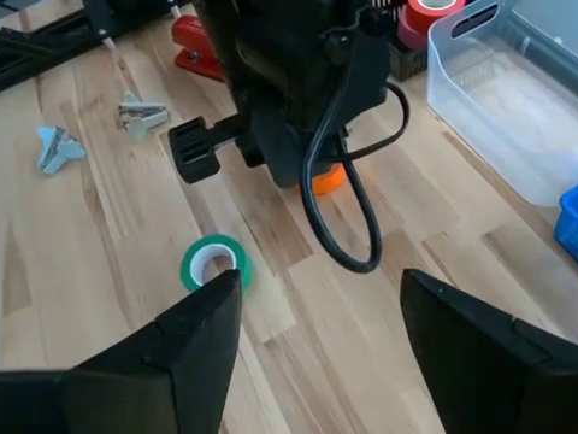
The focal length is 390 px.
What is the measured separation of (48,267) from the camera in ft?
1.34

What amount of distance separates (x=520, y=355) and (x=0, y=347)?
0.46 m

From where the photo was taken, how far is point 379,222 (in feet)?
1.23

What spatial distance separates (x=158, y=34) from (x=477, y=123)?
457mm

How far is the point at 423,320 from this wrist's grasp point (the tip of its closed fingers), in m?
0.03

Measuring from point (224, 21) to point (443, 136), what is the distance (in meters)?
0.27

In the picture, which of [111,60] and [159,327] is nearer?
[159,327]

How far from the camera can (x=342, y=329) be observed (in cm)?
33.3

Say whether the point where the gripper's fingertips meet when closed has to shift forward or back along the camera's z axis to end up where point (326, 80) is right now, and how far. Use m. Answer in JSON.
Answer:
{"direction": "forward", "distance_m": 0.093}

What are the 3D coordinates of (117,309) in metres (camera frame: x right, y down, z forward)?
(-0.167, 0.090, 0.376)

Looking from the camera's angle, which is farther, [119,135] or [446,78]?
[119,135]

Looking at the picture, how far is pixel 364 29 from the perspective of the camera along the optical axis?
0.643 ft

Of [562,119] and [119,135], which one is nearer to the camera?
[562,119]

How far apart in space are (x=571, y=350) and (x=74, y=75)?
2.114ft

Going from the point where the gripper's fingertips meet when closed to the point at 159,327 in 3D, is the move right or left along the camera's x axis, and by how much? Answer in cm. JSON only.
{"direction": "left", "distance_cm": 3.5}

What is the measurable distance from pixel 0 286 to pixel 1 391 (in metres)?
0.47

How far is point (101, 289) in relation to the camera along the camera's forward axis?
1.274 ft

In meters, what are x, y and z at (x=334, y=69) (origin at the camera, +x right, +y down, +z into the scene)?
(0.023, -0.076, 0.201)

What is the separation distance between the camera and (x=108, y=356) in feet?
0.20

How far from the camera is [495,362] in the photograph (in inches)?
2.58

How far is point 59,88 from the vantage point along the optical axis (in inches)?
21.45

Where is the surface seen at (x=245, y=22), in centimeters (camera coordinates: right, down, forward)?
(-2.3, -10.3, 20.4)

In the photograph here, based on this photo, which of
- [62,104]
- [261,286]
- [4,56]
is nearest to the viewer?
[261,286]

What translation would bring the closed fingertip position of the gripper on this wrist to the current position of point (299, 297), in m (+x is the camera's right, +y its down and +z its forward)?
(-0.001, 0.054, 0.244)

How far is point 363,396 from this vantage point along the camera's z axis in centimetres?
30.8

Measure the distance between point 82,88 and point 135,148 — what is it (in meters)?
0.15

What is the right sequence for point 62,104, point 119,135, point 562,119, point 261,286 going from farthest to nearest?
point 62,104, point 119,135, point 562,119, point 261,286
